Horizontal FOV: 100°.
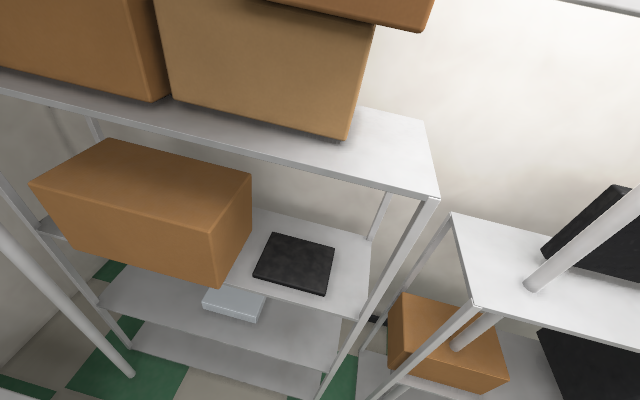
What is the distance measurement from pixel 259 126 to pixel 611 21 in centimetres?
140.7

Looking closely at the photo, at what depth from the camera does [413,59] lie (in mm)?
1248

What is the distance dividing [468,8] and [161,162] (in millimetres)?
1396

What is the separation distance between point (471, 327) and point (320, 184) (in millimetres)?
1147

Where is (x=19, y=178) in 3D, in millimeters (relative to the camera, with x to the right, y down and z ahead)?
(-2023, -145, 1805)

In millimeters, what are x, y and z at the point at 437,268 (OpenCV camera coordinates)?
(921, 537, 2102)

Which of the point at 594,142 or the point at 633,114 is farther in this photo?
the point at 594,142

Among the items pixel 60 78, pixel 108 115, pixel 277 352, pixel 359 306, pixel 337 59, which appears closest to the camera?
pixel 337 59

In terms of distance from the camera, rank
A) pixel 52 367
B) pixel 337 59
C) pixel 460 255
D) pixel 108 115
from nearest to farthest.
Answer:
1. pixel 337 59
2. pixel 108 115
3. pixel 460 255
4. pixel 52 367

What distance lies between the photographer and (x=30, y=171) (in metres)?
1.86

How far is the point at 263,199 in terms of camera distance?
2011 millimetres

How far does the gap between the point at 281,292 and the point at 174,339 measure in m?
1.70

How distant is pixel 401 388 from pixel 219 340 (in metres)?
1.31

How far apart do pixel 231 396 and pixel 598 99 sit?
2906 mm

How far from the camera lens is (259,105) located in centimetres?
77.6

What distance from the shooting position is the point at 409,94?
134.6 cm

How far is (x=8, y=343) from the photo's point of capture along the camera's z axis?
78.83 inches

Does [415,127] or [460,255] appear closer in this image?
[415,127]

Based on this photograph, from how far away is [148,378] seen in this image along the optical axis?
2.08 m

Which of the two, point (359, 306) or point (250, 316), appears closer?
point (359, 306)

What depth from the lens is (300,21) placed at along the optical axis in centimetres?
62.5

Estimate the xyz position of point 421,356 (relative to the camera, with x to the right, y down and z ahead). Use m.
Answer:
(0.474, 0.731, 1.252)

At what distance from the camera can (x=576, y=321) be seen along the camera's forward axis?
0.95 meters
